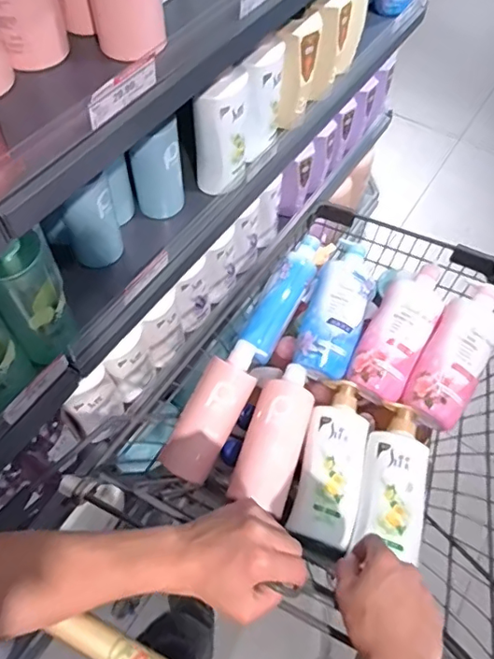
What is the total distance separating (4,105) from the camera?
0.540 metres

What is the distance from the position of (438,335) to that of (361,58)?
0.669m

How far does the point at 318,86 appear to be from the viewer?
969 mm

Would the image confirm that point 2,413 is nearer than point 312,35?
Yes

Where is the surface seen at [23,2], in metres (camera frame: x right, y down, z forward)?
(-0.232, -0.340, 0.496)

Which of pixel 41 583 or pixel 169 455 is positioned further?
pixel 169 455

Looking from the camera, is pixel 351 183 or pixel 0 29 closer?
pixel 0 29

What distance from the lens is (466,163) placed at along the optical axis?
7.028ft

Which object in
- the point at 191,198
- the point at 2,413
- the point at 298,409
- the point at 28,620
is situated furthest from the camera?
the point at 191,198

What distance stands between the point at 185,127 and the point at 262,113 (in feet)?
0.489

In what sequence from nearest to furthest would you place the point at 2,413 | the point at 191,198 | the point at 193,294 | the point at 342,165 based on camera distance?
the point at 2,413 < the point at 191,198 < the point at 193,294 < the point at 342,165

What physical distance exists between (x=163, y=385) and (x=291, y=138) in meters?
0.559

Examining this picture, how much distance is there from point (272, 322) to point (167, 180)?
28.9 cm

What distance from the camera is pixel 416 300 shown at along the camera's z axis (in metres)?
0.851

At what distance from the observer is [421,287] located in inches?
34.34

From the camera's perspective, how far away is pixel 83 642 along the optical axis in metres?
0.425

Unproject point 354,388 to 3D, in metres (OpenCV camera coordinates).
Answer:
(0.160, 0.084, 0.819)

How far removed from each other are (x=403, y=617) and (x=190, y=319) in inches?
29.17

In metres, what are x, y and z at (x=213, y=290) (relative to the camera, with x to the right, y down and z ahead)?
(-0.075, -0.089, 1.125)

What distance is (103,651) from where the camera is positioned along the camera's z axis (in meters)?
0.425

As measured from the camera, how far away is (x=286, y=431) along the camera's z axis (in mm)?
764

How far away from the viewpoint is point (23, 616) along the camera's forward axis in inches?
15.60

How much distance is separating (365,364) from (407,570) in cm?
36.2
